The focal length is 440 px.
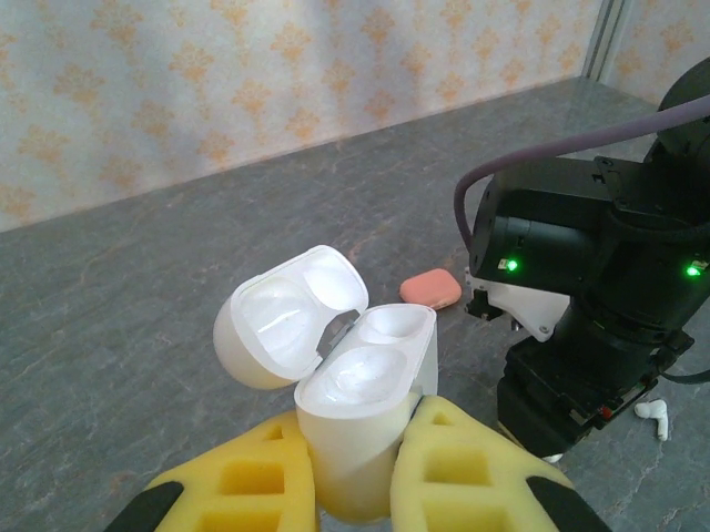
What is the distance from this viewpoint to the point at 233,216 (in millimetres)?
595

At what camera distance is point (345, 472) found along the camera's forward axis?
0.07m

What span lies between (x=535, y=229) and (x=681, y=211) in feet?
0.21

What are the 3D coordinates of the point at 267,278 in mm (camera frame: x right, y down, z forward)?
(-17, 2, 90)

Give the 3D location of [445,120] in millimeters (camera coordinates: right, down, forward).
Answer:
(170, -260, 771)

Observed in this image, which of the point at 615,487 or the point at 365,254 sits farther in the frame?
the point at 365,254

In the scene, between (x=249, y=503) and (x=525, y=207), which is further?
(x=525, y=207)

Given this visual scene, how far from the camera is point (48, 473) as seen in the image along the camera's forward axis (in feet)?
1.16

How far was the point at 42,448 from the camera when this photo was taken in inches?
14.52

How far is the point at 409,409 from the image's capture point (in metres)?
0.08

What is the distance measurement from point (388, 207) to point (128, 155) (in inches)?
15.05

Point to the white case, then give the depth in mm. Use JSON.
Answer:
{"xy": [355, 410], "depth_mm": 73}

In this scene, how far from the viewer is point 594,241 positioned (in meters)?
0.21

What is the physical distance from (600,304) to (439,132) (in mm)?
556

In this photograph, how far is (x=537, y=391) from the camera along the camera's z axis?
0.28m

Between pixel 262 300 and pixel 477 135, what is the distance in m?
0.71

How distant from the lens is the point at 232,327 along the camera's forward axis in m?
0.07

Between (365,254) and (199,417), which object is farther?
(365,254)
